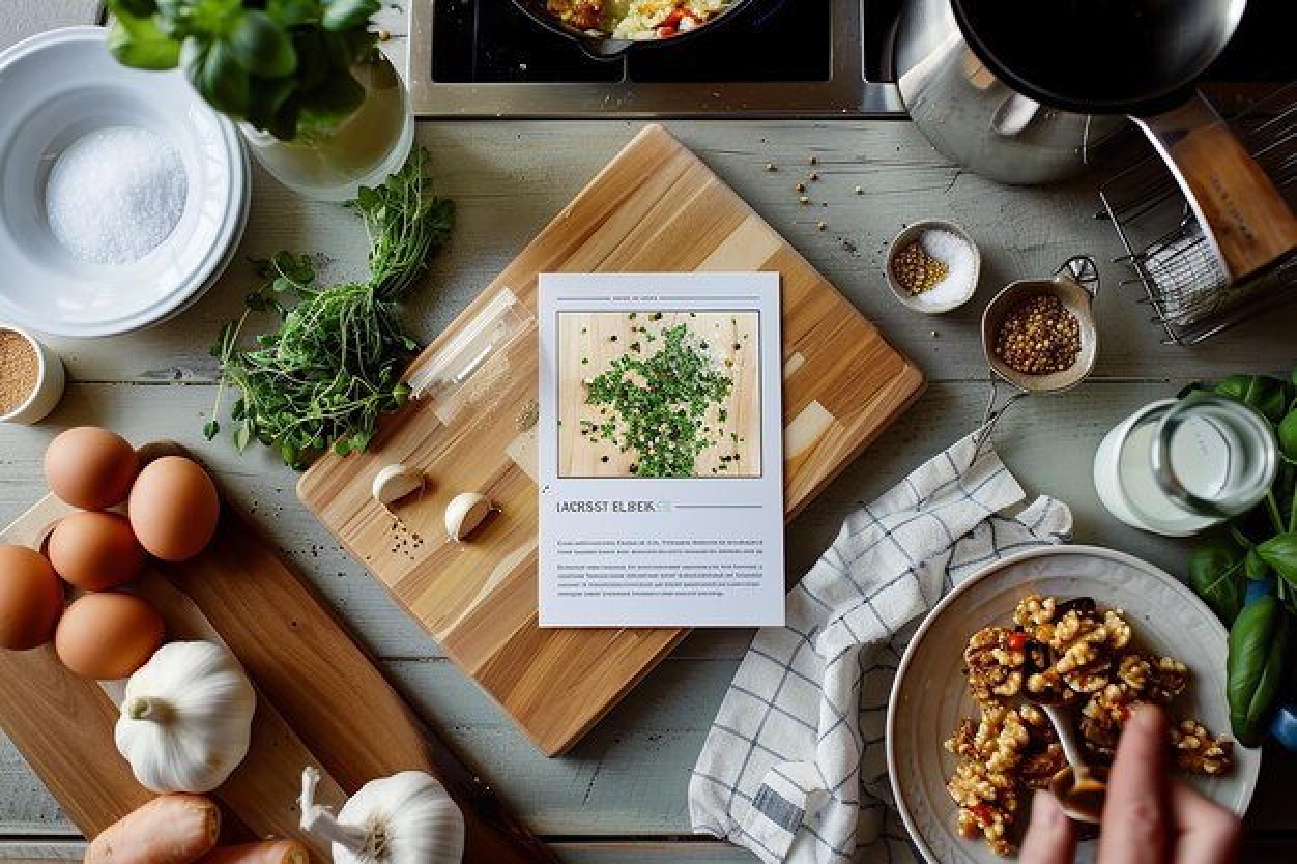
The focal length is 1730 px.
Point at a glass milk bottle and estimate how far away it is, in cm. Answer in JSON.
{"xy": [1186, 465], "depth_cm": 94.5}
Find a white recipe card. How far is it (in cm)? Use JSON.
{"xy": [659, 448], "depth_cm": 100.6}
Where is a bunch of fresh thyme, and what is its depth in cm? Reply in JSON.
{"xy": [332, 330], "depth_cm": 98.6}
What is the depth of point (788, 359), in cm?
100.5
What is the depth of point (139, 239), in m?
1.002
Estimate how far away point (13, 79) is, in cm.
99.7
